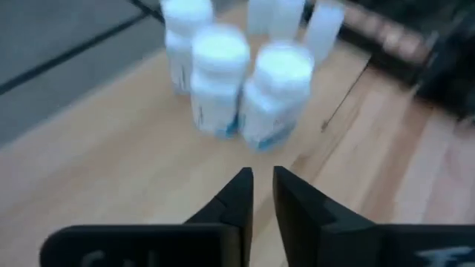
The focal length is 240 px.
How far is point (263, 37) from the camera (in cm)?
30.4
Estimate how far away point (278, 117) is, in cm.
18.6
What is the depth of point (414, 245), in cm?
3.6
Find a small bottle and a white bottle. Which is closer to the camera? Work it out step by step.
Small bottle: pixel (327, 18), depth ≈ 24.8 cm
White bottle: pixel (221, 51), depth ≈ 17.0 cm
Comparison: 17.0 < 24.8
Answer: white bottle
